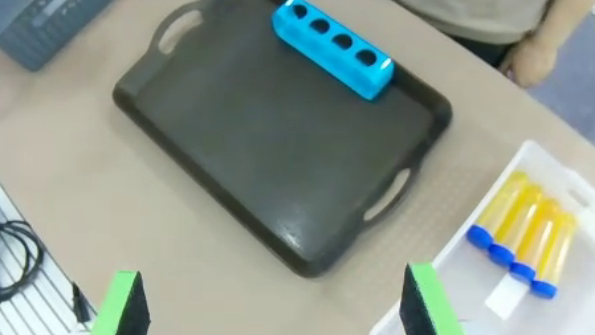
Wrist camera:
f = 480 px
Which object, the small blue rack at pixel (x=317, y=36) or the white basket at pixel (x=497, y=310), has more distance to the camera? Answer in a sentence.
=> Of the two, the small blue rack at pixel (x=317, y=36) and the white basket at pixel (x=497, y=310), the farther is the small blue rack.
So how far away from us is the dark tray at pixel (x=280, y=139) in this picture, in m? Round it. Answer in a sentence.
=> The camera is separated from the dark tray at pixel (x=280, y=139) by 0.62m.
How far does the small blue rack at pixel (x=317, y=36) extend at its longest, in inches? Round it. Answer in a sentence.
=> Based on the photo, the length of the small blue rack at pixel (x=317, y=36) is estimated at 7in.
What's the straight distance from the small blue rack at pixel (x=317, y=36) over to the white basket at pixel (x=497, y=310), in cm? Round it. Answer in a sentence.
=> The small blue rack at pixel (x=317, y=36) and the white basket at pixel (x=497, y=310) sit about 41cm from each other.
